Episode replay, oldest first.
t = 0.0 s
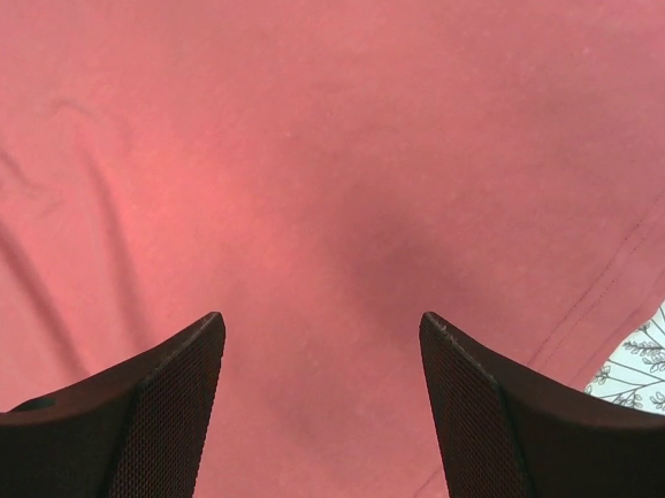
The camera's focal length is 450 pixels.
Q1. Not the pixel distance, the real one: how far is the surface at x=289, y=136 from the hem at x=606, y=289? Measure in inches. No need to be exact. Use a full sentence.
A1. Taking depth into account, the surface at x=289, y=136 and the hem at x=606, y=289 are 7 in apart.

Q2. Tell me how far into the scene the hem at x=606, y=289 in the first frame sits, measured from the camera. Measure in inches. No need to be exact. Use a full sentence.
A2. Seen from the camera, the hem at x=606, y=289 in the first frame lies at a depth of 9 in.

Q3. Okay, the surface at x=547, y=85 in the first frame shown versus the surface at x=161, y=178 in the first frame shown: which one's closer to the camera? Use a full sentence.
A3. Comparing the surface at x=547, y=85 in the first frame shown with the surface at x=161, y=178 in the first frame shown, the nearer to the camera is the surface at x=547, y=85 in the first frame shown.

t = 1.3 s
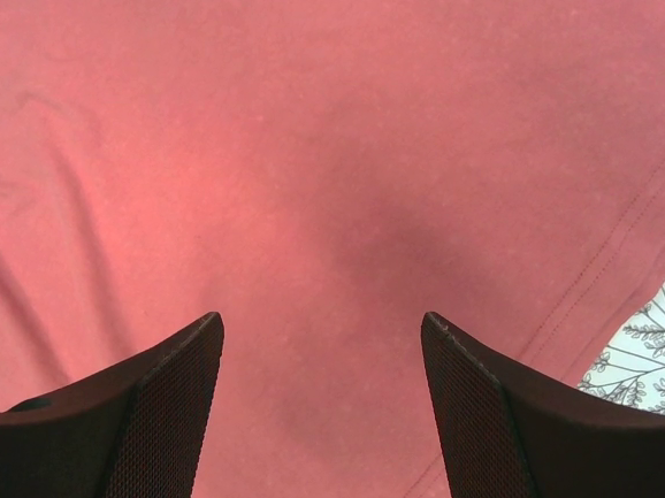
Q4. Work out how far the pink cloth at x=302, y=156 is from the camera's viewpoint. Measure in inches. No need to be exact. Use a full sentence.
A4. The range from the camera to the pink cloth at x=302, y=156 is 9 in.

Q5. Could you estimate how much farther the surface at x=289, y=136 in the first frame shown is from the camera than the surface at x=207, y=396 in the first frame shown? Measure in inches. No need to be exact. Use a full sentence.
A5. How much farther the surface at x=289, y=136 in the first frame shown is than the surface at x=207, y=396 in the first frame shown from the camera: 5 in.

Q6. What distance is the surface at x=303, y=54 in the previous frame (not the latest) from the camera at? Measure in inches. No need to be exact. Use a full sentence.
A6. The surface at x=303, y=54 in the previous frame (not the latest) is at a depth of 10 in.

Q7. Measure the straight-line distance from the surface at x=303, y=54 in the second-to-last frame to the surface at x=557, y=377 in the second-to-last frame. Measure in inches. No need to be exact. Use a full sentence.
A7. Between the surface at x=303, y=54 in the second-to-last frame and the surface at x=557, y=377 in the second-to-last frame, the distance is 9 in.

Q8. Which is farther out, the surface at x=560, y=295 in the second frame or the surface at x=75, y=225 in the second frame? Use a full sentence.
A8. Seen from the camera, of the surface at x=560, y=295 in the second frame and the surface at x=75, y=225 in the second frame the further one is the surface at x=75, y=225 in the second frame.

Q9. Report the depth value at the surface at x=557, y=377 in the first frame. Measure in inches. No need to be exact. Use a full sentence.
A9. The surface at x=557, y=377 in the first frame sits 9 in from the camera.

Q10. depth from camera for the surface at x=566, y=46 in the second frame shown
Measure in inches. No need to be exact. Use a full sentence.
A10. The picture puts the surface at x=566, y=46 in the second frame shown at a depth of 8 in.

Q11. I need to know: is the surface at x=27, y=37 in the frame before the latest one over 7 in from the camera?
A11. yes

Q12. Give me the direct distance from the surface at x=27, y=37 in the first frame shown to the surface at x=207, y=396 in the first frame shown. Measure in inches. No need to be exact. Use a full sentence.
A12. The surface at x=207, y=396 in the first frame shown lies at a distance from the surface at x=27, y=37 in the first frame shown of about 11 in.

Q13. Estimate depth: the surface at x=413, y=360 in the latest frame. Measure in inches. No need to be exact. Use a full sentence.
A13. From where the picture was taken, the surface at x=413, y=360 in the latest frame is about 9 in away.

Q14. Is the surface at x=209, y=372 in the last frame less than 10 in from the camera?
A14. yes

